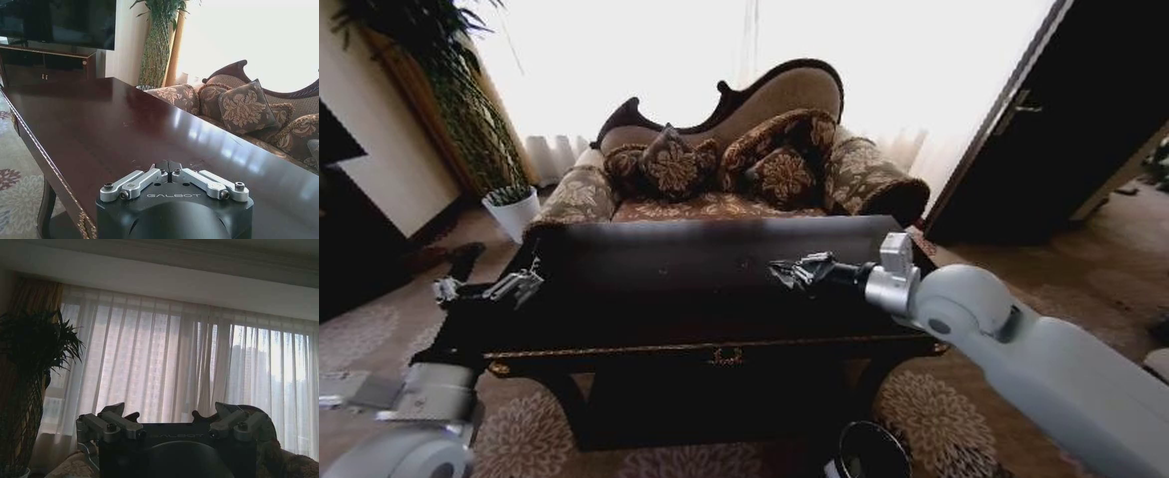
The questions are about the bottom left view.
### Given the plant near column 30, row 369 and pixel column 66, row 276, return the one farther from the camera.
Pixel column 66, row 276.

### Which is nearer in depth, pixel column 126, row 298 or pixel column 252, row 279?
Pixel column 252, row 279.

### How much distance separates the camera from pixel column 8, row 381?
214cm.

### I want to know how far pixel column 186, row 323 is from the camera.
261cm.

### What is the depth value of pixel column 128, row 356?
248cm.

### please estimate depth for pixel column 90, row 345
247cm.

